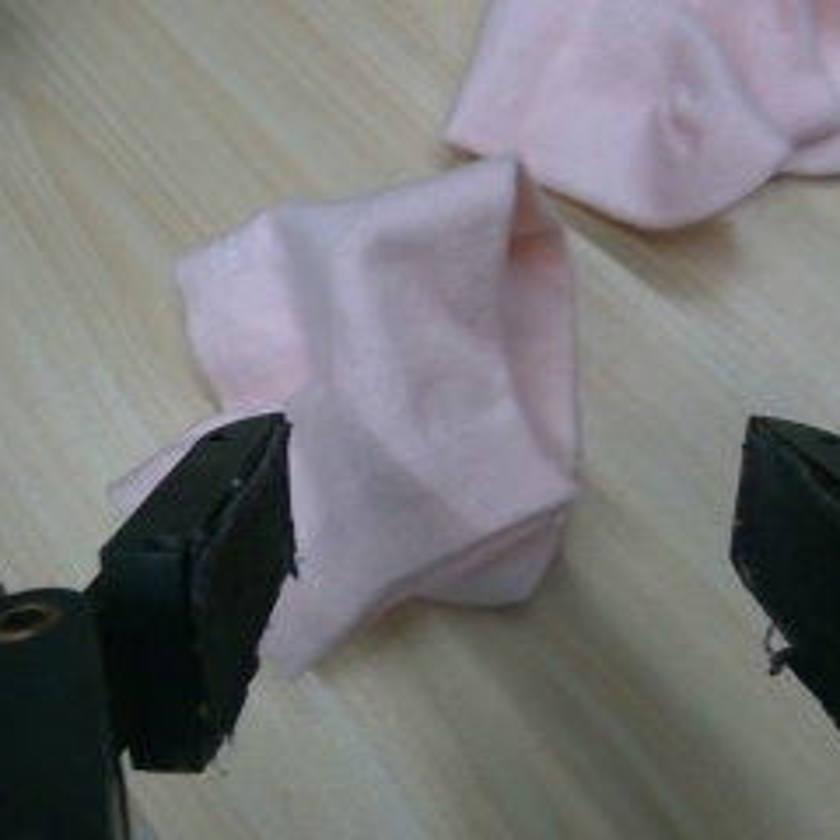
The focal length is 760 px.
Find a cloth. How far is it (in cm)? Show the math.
Location: (379, 306)
Endpoints: (302, 205), (392, 604)
Span in the image = √((392 - 302)² + (604 - 205)²) = 409 px
Physical span ≈ 7.4 cm
Depth = focal length × physical span / span in the image = 760 × 7.4 / 409 = 13.8 cm
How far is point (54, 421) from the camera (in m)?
0.17
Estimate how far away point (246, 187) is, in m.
0.18
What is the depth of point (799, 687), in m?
0.13
